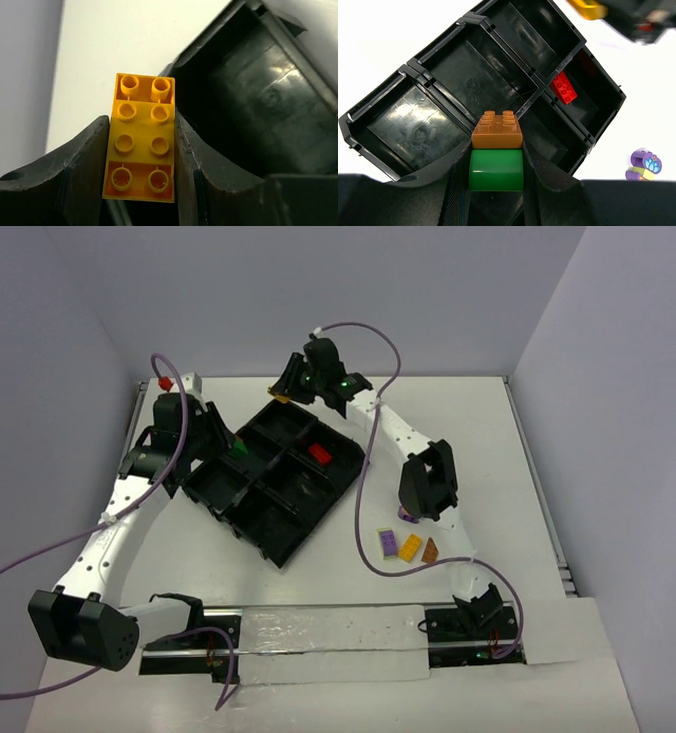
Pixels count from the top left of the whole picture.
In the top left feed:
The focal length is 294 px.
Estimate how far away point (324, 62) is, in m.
0.25
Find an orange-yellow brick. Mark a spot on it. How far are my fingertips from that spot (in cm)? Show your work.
Where the fingertips would meet: pixel (141, 123), depth ~ 14.9 cm
Orange-yellow brick: pixel (140, 137), depth ~ 14.2 cm
Ahead = object depth - fingertip depth = 14.2 - 14.9 = -0.7 cm
Right of the fingertips ~ 0.0 cm
Down from the fingertips ~ 0.6 cm
Distance = sqrt(ahead**2 + right**2 + down**2) = sqrt((-0.7)**2 + 0.0**2 + 0.6**2) = 0.9 cm
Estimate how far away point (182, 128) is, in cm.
12.3
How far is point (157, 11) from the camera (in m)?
0.38
